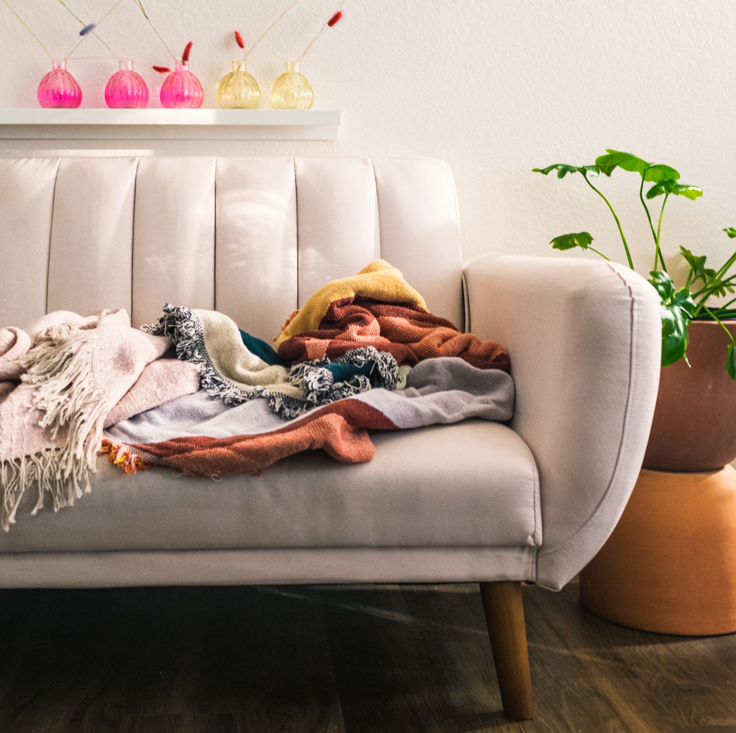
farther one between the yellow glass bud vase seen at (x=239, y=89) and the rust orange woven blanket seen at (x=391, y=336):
The yellow glass bud vase
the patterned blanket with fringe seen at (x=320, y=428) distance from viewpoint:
1.41 m
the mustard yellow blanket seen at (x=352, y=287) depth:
1.74 m
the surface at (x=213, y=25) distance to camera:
2.11 m
